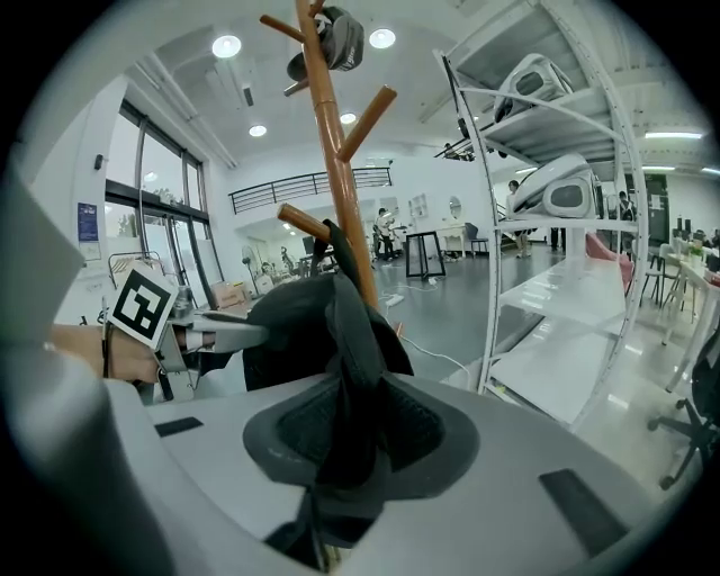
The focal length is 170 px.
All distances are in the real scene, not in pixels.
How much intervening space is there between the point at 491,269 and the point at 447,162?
4.835 m

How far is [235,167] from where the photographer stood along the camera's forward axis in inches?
164.35

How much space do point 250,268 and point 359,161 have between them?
5.148m

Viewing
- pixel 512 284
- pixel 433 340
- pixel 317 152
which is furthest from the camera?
pixel 317 152

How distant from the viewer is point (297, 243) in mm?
5194

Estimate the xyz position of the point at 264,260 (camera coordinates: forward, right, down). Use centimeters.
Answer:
(504.8, -319.9, -91.8)

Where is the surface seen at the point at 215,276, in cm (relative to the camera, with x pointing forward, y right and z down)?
(386.2, -412.8, -34.6)

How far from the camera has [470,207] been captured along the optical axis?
3.487m

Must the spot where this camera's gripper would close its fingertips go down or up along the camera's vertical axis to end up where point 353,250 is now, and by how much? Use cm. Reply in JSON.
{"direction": "up", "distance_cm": 10.1}

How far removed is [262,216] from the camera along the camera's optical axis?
4776 millimetres

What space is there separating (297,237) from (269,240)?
934 mm

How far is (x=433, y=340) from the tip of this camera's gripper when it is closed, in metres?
1.229

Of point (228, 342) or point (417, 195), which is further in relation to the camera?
point (417, 195)

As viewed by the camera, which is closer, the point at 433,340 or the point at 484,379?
the point at 484,379

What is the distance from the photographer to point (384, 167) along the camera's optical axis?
219.94 inches

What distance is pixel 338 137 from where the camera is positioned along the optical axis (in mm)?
172

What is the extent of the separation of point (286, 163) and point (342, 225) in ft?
21.352

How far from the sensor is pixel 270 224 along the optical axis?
4893 millimetres

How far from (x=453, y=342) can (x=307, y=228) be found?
1.232 meters

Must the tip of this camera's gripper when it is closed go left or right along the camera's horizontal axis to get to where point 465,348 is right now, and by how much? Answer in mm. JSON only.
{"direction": "right", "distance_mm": 682}

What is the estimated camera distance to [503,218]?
61.5 cm

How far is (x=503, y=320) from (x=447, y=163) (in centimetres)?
463.5

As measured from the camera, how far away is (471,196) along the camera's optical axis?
133.67 inches

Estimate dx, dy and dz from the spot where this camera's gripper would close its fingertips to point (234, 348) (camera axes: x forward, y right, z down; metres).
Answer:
(0.069, -0.153, 0.021)

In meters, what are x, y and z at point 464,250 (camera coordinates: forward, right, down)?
(3.644, 2.410, -0.912)

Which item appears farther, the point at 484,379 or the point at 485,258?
the point at 485,258

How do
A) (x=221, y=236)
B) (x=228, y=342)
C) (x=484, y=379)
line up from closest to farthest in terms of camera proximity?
1. (x=228, y=342)
2. (x=484, y=379)
3. (x=221, y=236)
